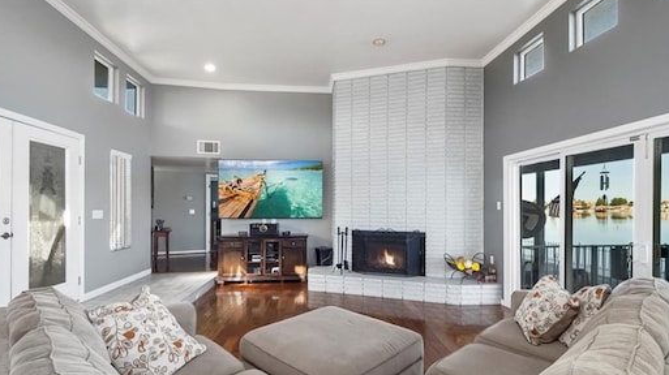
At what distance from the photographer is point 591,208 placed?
317 cm

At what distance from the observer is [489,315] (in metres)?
3.90

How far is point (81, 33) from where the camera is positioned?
13.5 ft

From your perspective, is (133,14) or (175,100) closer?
(133,14)

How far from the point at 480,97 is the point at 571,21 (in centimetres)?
158

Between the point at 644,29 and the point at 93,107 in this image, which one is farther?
the point at 93,107

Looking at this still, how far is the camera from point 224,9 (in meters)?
3.71

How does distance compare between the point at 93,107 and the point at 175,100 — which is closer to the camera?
the point at 93,107

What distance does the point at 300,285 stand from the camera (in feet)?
17.8

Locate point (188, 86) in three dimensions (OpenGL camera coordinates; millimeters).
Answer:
(-2407, 1661, -5888)

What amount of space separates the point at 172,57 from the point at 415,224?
162 inches

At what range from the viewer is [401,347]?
73.4 inches

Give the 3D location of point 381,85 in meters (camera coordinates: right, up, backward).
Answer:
(0.70, 1.51, -5.23)

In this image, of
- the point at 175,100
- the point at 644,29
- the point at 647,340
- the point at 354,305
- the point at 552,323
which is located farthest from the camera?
the point at 175,100

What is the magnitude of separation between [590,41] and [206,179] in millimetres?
7885

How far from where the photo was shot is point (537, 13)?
12.2ft

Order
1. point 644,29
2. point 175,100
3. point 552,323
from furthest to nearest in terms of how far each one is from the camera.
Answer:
point 175,100 → point 644,29 → point 552,323

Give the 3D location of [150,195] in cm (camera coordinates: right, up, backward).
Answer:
(-298, -15, -570)

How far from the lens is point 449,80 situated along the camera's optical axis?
16.0ft

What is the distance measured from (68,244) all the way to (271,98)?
363 cm

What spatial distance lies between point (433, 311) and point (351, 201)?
2020mm

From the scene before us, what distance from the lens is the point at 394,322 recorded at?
3696 mm

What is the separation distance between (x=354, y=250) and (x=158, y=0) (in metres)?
3.84
